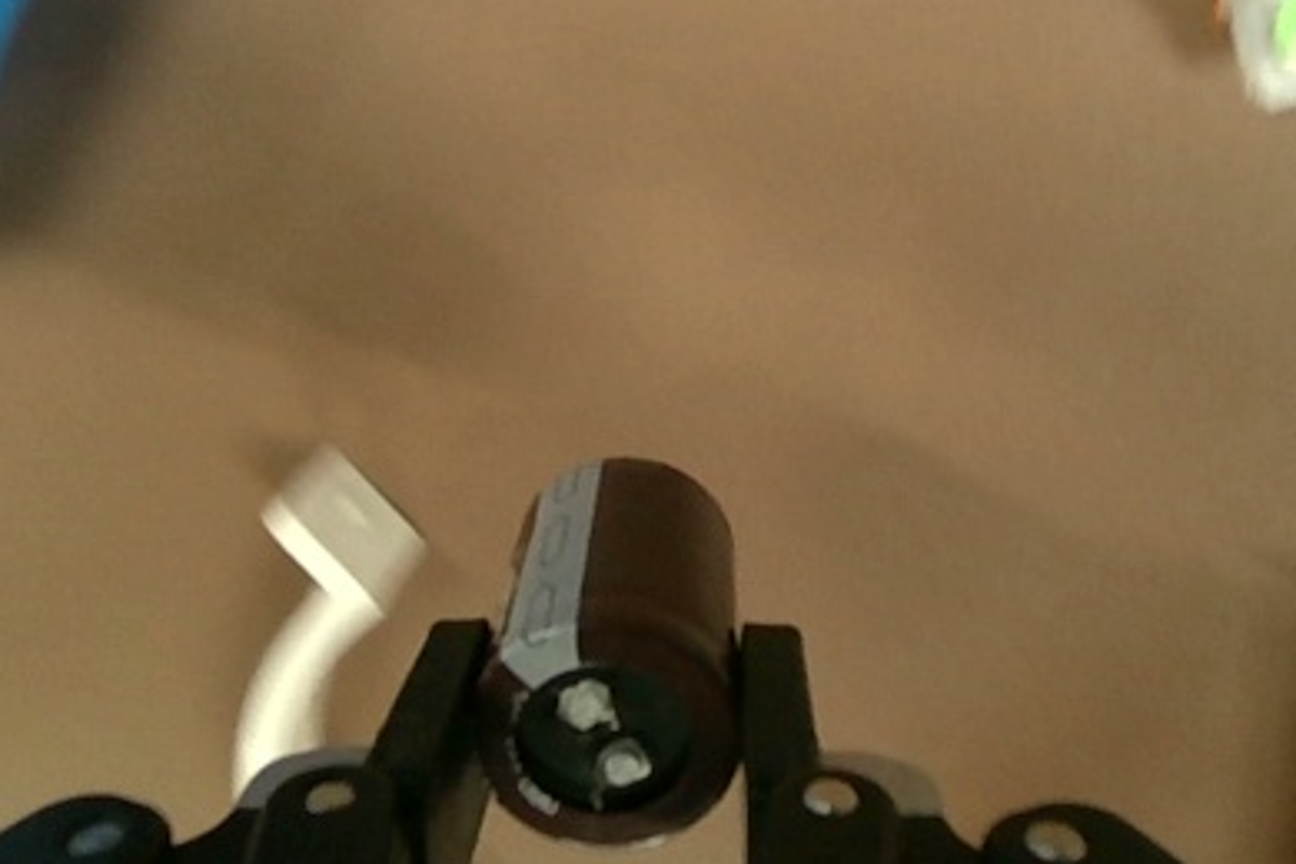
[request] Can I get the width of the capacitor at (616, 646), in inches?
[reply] 1.1 inches.
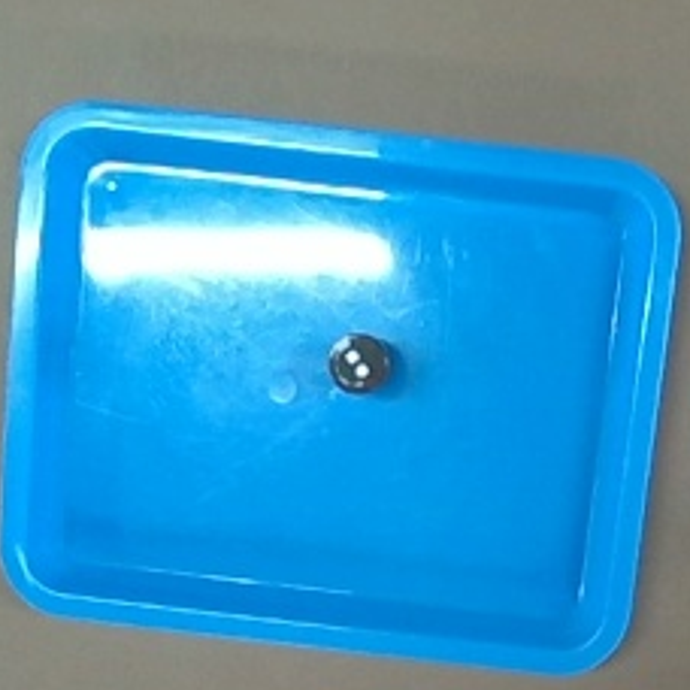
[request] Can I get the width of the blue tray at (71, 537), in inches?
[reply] 13.2 inches.
